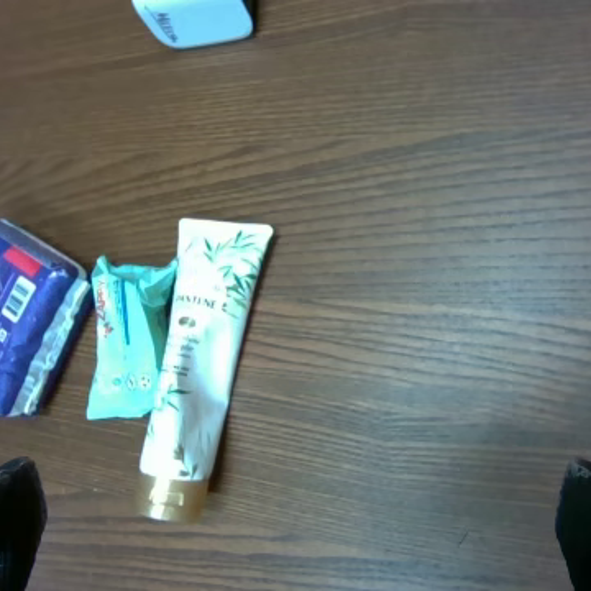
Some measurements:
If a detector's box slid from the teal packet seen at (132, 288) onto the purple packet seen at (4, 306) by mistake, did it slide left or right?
left
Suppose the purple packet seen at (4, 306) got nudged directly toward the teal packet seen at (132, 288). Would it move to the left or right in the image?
right
